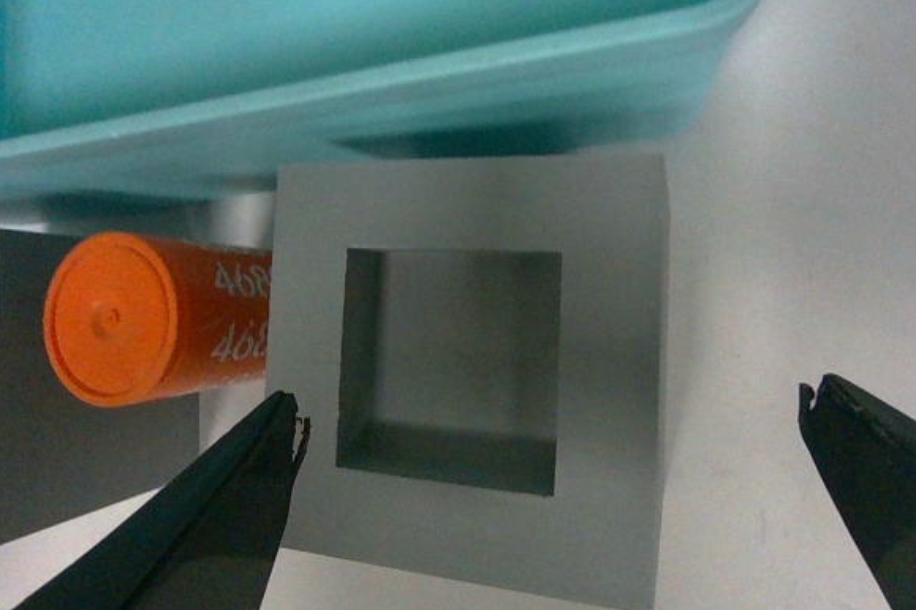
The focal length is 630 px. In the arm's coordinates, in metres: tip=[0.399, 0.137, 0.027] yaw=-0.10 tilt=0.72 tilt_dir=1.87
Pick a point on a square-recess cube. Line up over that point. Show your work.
Square-recess cube: at (617, 280)
Spot straight below the gripper: (560, 384)
Offset right in the image ≈ 0.012 m
Offset up in the image ≈ 0.021 m
Image right, in the arm's axes = (cos(yaw), sin(yaw)) = (cos(-0.10), sin(-0.10)) = (0.995, -0.100)
Image up, in the arm's axes = (-sin(yaw), cos(yaw)) = (0.100, 0.995)
Move = offset right × image right + offset up × image up = 0.012 × (0.995, -0.100) + 0.021 × (0.100, 0.995) = (0.014, 0.020) m
Target = tip + move = (0.399, 0.137) + (0.014, 0.020) = (0.413, 0.157) m
Distance to move = √(0.014² + 0.020²) = 0.024 m
Lined up already (within 0.02 m)? 0.024 ≥ 0.02, so no
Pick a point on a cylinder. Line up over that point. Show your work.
Cylinder: at (128, 320)
Spot straight below the gripper: (560, 384)
Offset right in the image ≈ -0.114 m
Offset up in the image ≈ 0.012 m
Image right, in the arm's axes = (cos(yaw), sin(yaw)) = (cos(-0.10), sin(-0.10)) = (0.995, -0.100)
Image up, in the arm's axes = (-sin(yaw), cos(yaw)) = (0.100, 0.995)
Move = offset right × image right + offset up × image up = -0.114 × (0.995, -0.100) + 0.012 × (0.100, 0.995) = (-0.112, 0.023) m
Target = tip + move = (0.399, 0.137) + (-0.112, 0.023) = (0.287, 0.160) m
Distance to move = √((-0.112)² + 0.023²) = 0.114 m
Lined up already (within 0.02 m)? 0.114 ≥ 0.02, so no
